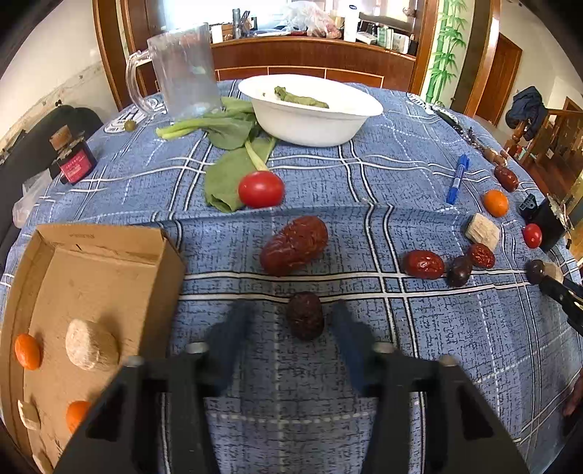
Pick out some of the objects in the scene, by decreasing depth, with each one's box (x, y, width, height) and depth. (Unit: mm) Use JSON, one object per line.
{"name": "white bowl", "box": [239, 74, 144, 73], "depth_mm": 220}
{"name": "blue marker", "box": [446, 154, 24, 51], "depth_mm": 216}
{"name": "red tomato", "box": [238, 171, 47, 37], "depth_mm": 152}
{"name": "dried red date", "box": [260, 216, 68, 60], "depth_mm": 129}
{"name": "dried red date", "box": [404, 250, 41, 29], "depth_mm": 127}
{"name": "dark brown fruit", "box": [447, 256, 25, 31], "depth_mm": 125}
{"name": "dark brown fruit", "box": [286, 292, 38, 49], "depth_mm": 113}

